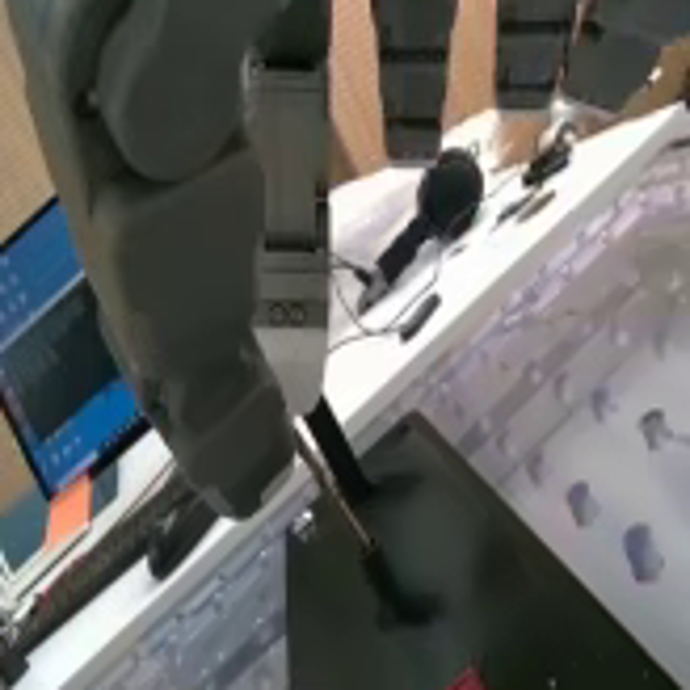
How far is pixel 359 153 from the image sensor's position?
238.7cm

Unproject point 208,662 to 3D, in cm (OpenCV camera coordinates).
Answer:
(-5.2, 9.2, 22.8)

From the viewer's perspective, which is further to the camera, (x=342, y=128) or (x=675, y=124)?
(x=342, y=128)

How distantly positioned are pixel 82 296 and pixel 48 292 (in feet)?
0.18

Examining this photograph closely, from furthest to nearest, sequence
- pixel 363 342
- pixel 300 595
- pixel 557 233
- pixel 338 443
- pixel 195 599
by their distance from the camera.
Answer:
pixel 363 342, pixel 557 233, pixel 195 599, pixel 338 443, pixel 300 595

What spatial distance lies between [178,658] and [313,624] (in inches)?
4.14

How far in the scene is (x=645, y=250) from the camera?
0.23 metres

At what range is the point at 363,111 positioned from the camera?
2379mm

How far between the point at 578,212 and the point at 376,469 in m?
0.46

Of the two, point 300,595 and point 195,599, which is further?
point 195,599

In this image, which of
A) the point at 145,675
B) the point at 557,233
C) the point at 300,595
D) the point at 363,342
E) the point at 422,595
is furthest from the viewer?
the point at 363,342

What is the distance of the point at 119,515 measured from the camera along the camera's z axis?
106.3cm

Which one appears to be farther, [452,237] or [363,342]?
[452,237]

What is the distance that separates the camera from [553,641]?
0.11 m

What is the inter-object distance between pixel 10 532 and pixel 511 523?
8.725 feet

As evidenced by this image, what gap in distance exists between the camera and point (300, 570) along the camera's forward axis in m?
0.21

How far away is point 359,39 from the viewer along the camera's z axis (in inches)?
92.94

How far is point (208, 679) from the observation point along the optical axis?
8.54 inches

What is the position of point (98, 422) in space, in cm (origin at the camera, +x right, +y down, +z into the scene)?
(-39.4, 9.3, 94.8)

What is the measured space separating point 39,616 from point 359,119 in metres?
1.92

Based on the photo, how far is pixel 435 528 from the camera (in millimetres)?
166

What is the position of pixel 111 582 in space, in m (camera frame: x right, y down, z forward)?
(-0.288, 0.221, 0.736)

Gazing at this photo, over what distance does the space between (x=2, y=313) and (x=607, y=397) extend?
39.69 inches
